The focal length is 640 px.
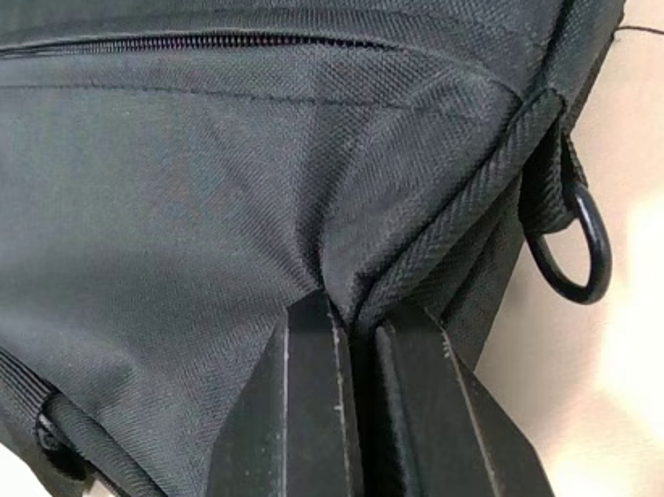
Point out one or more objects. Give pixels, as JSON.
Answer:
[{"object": "black ring", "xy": [569, 242]}]

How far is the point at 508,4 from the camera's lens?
95 mm

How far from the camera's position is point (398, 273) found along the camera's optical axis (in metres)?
0.087

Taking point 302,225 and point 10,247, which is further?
point 10,247

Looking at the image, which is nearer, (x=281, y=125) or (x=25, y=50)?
(x=281, y=125)

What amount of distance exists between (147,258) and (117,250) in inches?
0.48

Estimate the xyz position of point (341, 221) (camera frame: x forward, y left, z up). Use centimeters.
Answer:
(9.9, -0.1, 0.4)

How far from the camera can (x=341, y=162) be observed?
0.101 meters

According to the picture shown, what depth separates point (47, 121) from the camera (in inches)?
6.61

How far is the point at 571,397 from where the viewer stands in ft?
0.369

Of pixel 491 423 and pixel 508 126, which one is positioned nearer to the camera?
pixel 491 423

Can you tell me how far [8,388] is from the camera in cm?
18.1

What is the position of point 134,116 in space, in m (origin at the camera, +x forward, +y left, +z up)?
(0.139, 0.044, 0.029)

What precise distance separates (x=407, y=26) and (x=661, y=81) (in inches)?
2.20

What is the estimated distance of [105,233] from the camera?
0.469 ft

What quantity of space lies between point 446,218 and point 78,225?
0.101m

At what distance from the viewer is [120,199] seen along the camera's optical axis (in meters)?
0.140

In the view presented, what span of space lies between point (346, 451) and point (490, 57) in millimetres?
59
